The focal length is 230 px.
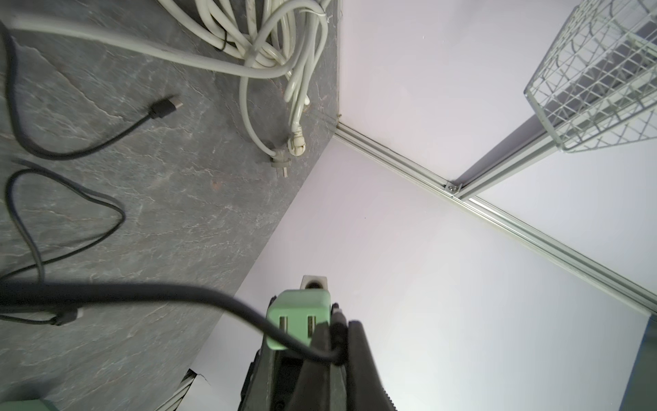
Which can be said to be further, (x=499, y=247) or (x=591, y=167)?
(x=499, y=247)

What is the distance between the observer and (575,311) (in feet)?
1.96

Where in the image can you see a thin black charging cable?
(142, 293)

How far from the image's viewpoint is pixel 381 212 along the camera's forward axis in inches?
26.23

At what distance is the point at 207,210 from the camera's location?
0.29 m

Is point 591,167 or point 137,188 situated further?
point 591,167

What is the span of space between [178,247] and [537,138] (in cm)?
55.1

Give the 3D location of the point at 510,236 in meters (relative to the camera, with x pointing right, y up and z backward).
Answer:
(0.497, -0.088, -0.640)

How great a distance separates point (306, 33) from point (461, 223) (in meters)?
0.62

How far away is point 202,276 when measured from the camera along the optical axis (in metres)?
0.36

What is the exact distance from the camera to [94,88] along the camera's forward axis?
139 mm

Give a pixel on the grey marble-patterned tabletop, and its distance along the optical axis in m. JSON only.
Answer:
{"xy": [178, 213], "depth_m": 0.252}

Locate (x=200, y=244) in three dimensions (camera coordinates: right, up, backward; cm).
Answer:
(-18.1, -5.5, -31.8)

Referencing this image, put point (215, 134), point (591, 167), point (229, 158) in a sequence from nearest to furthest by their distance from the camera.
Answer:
point (215, 134), point (229, 158), point (591, 167)

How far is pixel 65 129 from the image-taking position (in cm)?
13.6

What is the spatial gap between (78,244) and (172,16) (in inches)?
6.72

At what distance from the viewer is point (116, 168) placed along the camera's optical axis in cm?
17.2

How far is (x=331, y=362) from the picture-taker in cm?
7.5

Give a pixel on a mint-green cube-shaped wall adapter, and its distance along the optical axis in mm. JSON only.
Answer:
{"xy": [298, 316], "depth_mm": 130}

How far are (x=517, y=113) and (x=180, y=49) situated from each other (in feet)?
1.57
